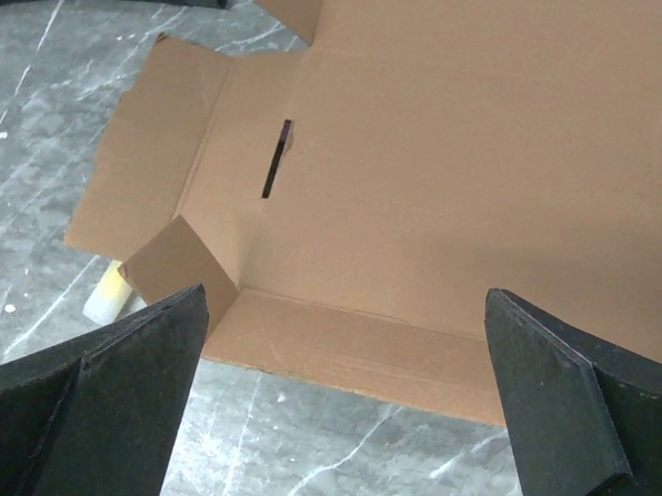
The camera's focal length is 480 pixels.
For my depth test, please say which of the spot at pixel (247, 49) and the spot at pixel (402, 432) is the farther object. the spot at pixel (247, 49)
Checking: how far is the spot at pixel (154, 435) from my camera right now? 117 millimeters
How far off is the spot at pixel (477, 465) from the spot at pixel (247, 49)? 336 millimeters
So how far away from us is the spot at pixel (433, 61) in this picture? 343 millimeters
